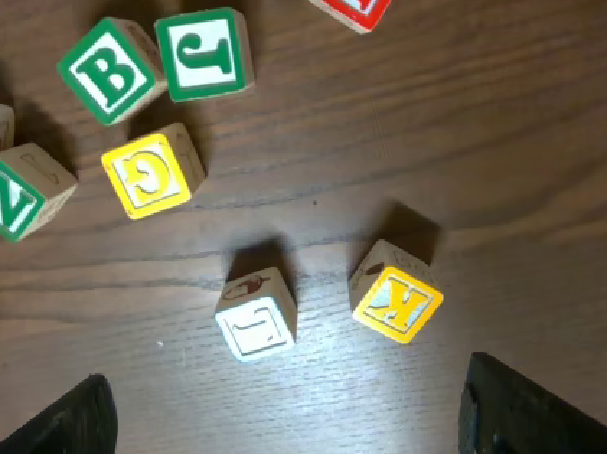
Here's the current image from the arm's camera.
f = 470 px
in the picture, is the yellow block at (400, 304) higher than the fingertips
Yes.

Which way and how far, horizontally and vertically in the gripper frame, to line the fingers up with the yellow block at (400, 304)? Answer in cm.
Right: 5.4 cm, then down: 4.3 cm.

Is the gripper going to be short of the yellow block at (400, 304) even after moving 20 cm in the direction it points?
No.

